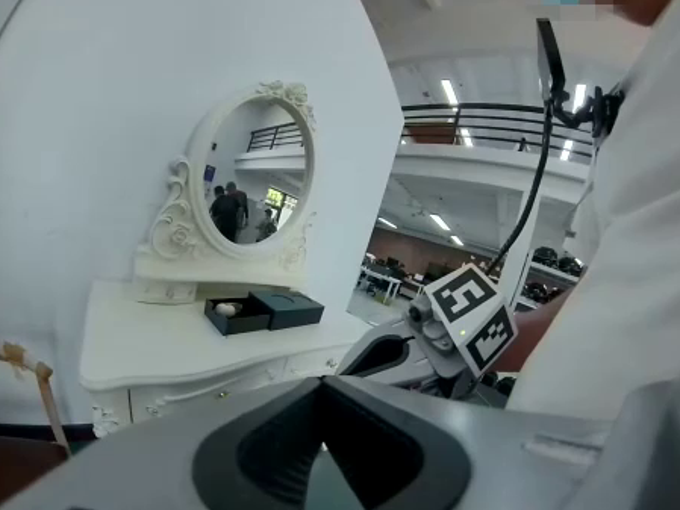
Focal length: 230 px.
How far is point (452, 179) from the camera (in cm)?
304.6
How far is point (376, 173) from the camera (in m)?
1.50
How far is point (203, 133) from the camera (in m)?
0.67
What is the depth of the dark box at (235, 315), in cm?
76.8
